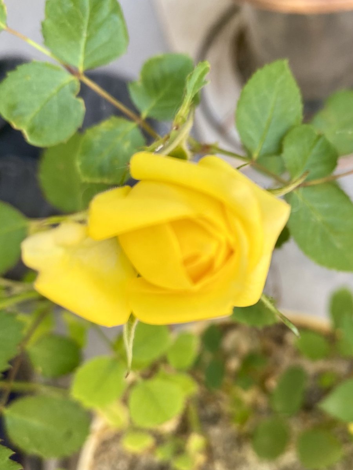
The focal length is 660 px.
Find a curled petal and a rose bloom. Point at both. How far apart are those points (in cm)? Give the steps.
Curled petal: pixel (80, 272), depth: about 16.4 cm
Rose bloom: pixel (163, 246), depth: about 15.3 cm
Difference in the image plane: about 2.2 cm
Depth difference = 16.4 - 15.3 = 1.1 cm
Total distance = sqrt(difference in the image plane^2 + depth difference^2) = sqrt(2.2^2 + 1.1^2) = 2.5 cm
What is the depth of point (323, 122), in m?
0.242
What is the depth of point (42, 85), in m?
0.205
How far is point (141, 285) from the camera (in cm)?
16.3
